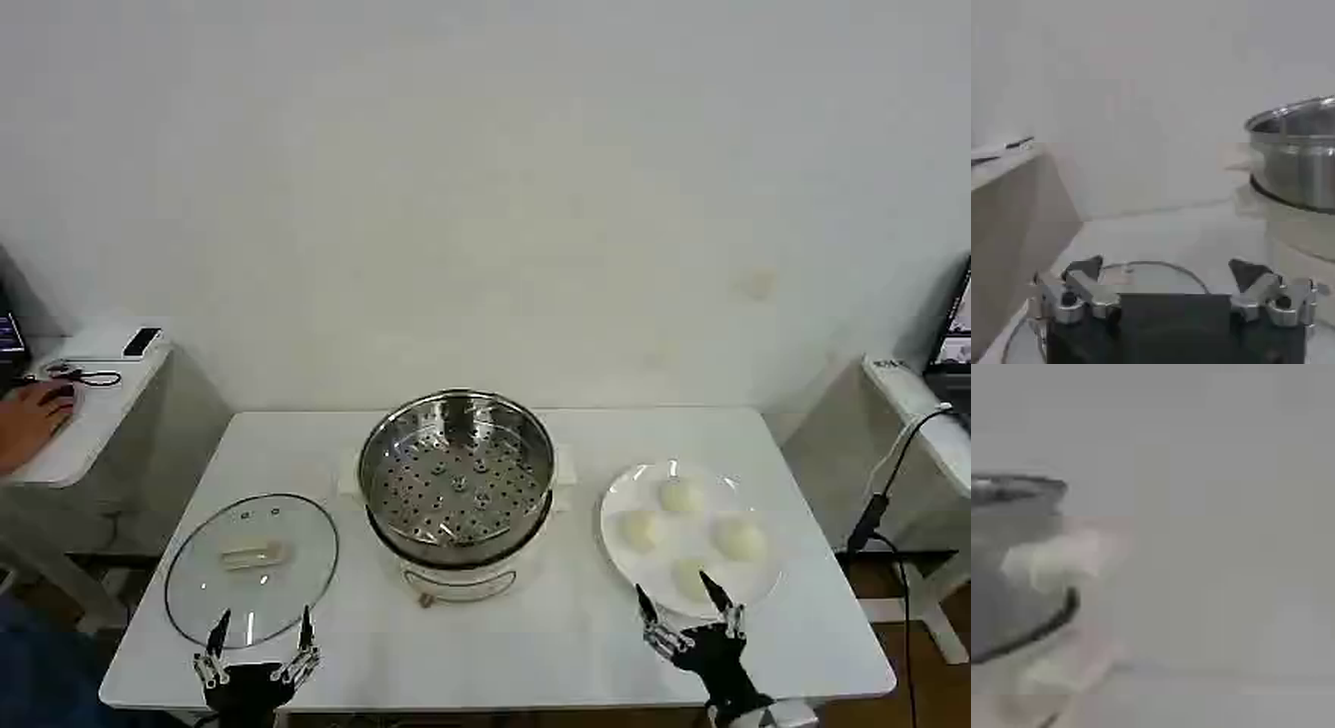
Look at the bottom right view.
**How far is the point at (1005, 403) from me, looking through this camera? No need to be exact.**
759 mm

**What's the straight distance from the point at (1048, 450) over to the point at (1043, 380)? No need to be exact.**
66 mm

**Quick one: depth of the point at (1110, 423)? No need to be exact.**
724 mm

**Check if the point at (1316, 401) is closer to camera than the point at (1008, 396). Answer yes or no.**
yes

